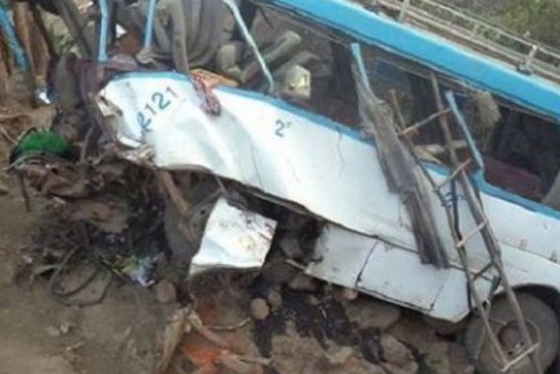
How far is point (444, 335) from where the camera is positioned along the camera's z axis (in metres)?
6.51

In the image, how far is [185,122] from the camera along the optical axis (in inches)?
219

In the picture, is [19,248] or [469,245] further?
[19,248]

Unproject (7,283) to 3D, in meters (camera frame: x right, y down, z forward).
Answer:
(-1.90, 0.67, 6.68)

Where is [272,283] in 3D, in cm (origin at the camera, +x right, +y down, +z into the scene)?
(-5, 63, 610)

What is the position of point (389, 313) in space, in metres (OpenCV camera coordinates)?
(0.74, 0.86, 6.26)

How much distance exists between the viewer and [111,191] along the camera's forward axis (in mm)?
6299

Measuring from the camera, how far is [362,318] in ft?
20.4

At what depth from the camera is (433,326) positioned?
641cm

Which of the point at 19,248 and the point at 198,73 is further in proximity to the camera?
the point at 19,248

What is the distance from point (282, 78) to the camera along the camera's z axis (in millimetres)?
5753

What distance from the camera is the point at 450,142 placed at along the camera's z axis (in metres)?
5.85

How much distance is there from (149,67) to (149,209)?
1080 mm

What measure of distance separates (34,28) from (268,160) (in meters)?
5.87

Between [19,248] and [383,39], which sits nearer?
[383,39]

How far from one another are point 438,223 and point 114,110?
215cm

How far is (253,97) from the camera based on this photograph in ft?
18.5

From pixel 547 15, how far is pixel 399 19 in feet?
13.5

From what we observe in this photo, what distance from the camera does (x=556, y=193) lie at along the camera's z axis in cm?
612

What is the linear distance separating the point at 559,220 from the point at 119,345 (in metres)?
3.02

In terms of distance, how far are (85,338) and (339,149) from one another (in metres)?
2.11
